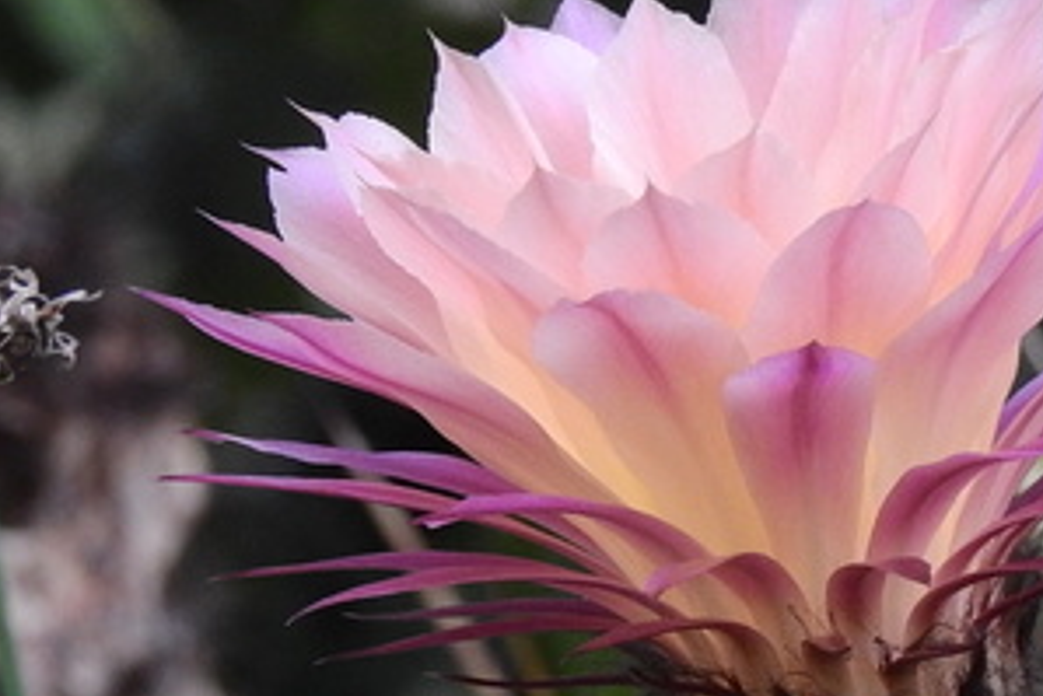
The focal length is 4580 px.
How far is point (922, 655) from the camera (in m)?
0.40
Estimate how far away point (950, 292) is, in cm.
39.2
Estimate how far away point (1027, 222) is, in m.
0.39
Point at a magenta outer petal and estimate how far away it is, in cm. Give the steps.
Location: (393, 382)
Opposite edges: (148, 292), (596, 484)
Size in pixels = sqrt((596 - 148)**2 + (484 - 292)**2) = 487 px
Real size ~ 4.1 cm
Depth = focal length * real size / size in pixels = 4580 * 4.1 / 487 = 38.6 cm
